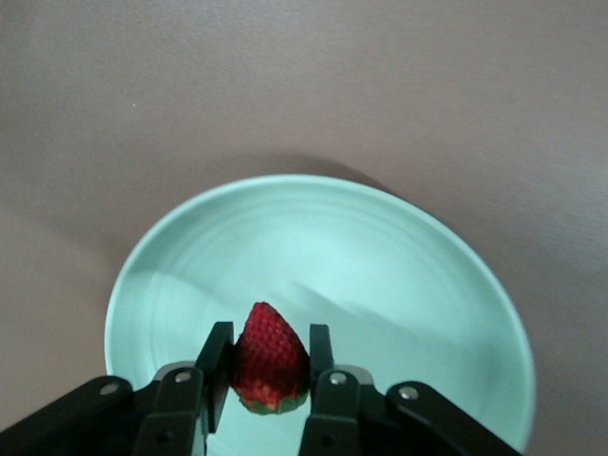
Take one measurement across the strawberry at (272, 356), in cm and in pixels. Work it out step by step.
Physical size ~ 3.4 cm
Edge pixels: (267, 414), (277, 312)
Apparent size = sqrt((277 - 267)**2 + (414 - 312)**2) = 102 px
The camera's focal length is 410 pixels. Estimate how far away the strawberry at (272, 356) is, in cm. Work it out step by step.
Depth = focal length * physical size / apparent size = 410 * 3.4 / 102 = 13.7 cm
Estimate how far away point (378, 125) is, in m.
0.179
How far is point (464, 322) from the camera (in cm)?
18.6
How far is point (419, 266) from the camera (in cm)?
18.5
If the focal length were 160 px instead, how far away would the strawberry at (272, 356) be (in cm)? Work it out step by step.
Depth = focal length * physical size / apparent size = 160 * 3.4 / 102 = 5.3 cm
